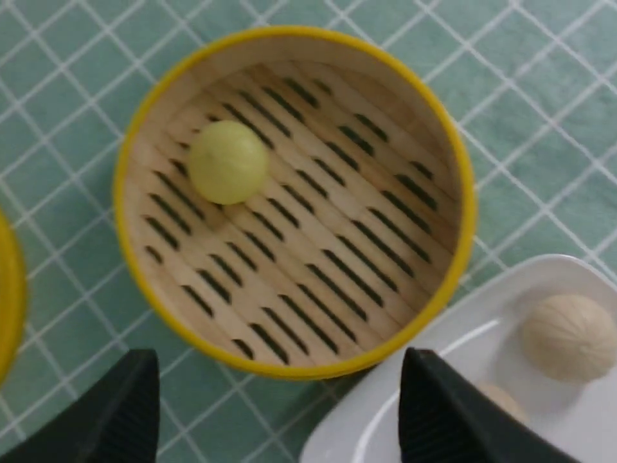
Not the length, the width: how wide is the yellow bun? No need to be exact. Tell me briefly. About 0.05m, judging by the image.
